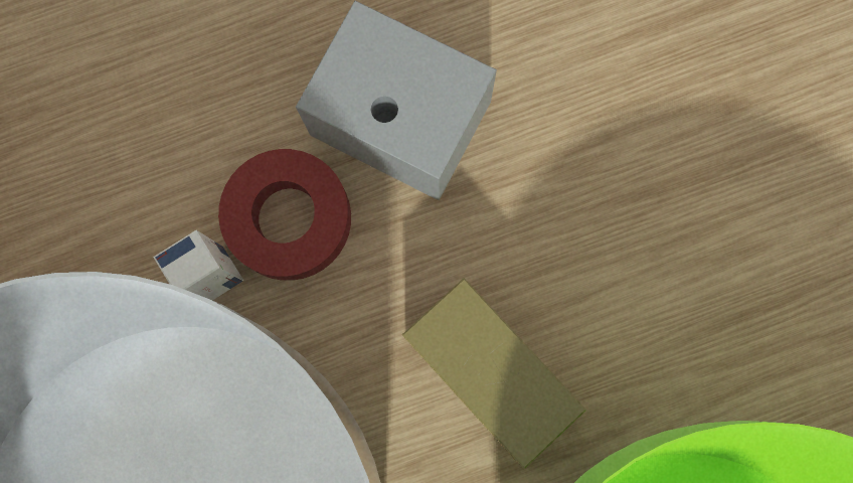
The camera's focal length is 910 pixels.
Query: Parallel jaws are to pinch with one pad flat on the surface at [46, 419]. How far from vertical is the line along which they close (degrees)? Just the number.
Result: 0
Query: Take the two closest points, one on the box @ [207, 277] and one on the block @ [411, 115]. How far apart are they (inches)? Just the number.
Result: 2.9
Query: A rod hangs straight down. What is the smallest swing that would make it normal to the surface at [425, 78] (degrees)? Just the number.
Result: 0
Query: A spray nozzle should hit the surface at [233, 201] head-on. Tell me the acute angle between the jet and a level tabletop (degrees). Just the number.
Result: 90
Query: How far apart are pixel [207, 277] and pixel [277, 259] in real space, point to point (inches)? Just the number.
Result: 1.7
